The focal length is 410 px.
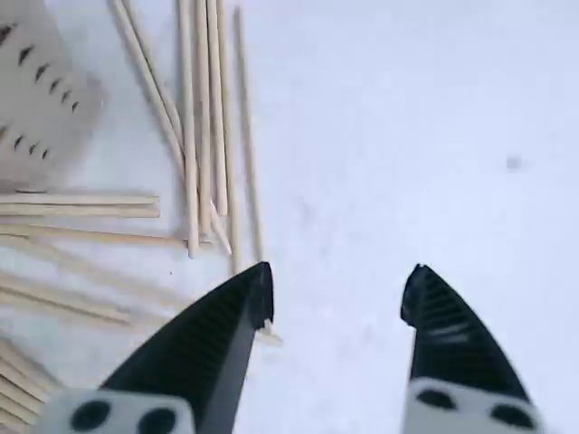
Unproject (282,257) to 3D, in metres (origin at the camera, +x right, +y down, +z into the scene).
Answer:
(-0.010, 0.024, 0.249)

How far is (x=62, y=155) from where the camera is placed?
203 mm

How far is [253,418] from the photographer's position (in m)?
0.242

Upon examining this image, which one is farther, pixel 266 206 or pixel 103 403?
pixel 266 206

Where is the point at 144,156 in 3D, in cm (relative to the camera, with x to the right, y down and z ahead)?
(-8.7, -3.4, 23.1)

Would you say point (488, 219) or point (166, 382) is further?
point (488, 219)

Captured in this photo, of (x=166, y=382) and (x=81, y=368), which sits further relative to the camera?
(x=81, y=368)

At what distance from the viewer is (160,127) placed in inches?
9.23

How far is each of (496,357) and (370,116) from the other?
202 millimetres

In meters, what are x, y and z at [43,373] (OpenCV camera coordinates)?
(-0.133, 0.082, 0.214)

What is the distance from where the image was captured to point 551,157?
0.294 m

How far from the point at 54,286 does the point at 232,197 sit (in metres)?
0.105

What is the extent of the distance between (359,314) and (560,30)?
0.255 metres

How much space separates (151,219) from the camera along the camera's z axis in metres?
0.231

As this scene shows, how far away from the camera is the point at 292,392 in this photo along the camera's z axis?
248 millimetres

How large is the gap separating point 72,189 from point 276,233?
0.114 meters

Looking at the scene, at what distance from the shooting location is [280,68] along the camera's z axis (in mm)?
253

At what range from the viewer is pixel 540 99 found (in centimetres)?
29.3

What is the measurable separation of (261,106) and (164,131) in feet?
0.195

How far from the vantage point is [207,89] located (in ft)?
0.792

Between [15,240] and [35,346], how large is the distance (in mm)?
57
